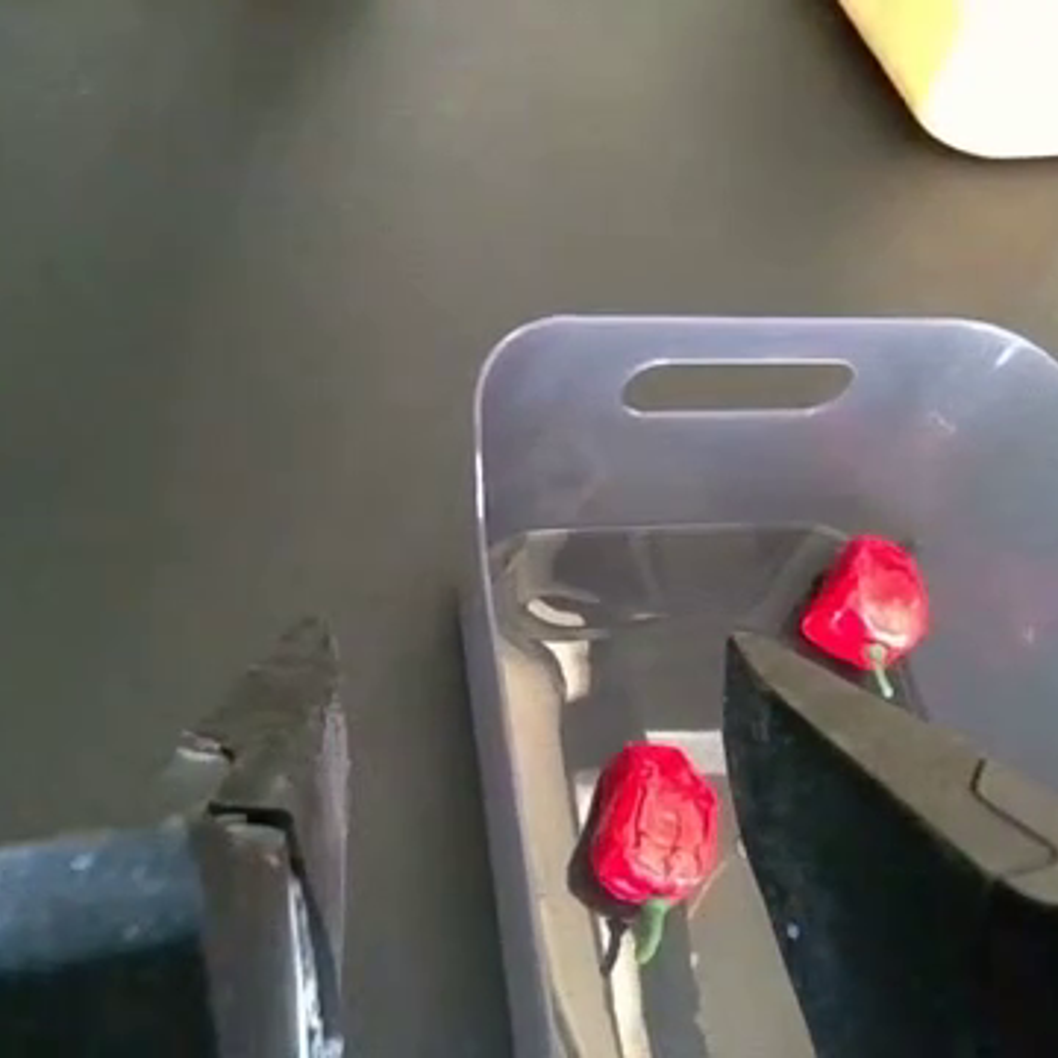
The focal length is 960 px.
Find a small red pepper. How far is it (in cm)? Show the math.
Position in the image: (865, 621)
Edge pixels: (845, 658), (909, 552)
Size in the image = sqrt((909 - 845)^2 + (658 - 552)^2) = 124 px
True size ≈ 3.3 cm
Distance = focal length * true size / size in the image = 960 * 3.3 / 124 = 25.5 cm
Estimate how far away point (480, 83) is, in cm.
37.1
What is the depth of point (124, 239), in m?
0.30
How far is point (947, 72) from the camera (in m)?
0.37
